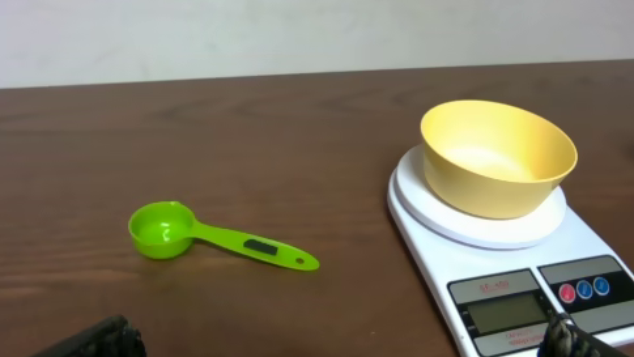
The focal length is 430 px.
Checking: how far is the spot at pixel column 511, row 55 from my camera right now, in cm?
Roughly 68.3 cm
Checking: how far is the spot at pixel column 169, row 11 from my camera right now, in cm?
Roughly 54.1 cm
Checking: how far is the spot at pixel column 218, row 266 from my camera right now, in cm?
Roughly 31.8 cm
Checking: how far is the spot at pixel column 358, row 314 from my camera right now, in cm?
Roughly 28.6 cm
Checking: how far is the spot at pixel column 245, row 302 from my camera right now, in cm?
Roughly 29.2 cm
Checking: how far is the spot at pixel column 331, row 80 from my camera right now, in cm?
Roughly 61.0 cm
